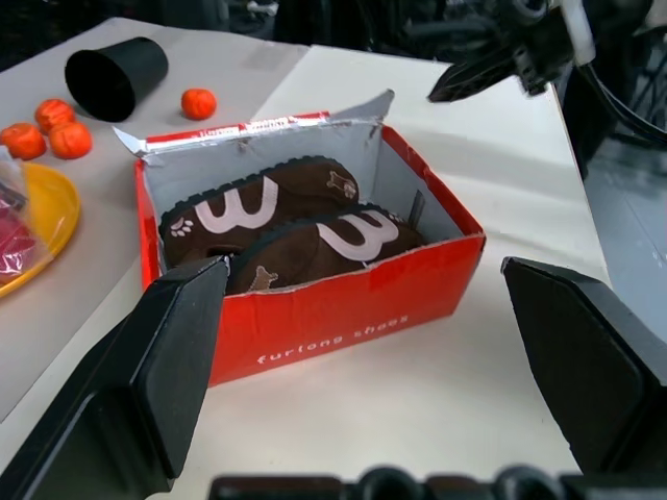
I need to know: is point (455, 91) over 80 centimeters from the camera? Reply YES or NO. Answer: NO.
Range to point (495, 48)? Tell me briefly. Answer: Roughly 30.3 centimeters.
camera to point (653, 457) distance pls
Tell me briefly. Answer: Its depth is about 5.9 centimeters.
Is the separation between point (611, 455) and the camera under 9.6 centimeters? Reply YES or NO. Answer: YES.
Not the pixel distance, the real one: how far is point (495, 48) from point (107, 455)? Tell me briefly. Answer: Roughly 34.3 centimeters.
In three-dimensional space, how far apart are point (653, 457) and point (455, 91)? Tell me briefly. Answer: It's about 33.0 centimeters.
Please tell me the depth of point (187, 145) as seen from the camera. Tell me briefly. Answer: It's about 29.7 centimeters away.
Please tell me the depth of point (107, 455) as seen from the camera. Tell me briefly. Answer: Close to 5.8 centimeters.
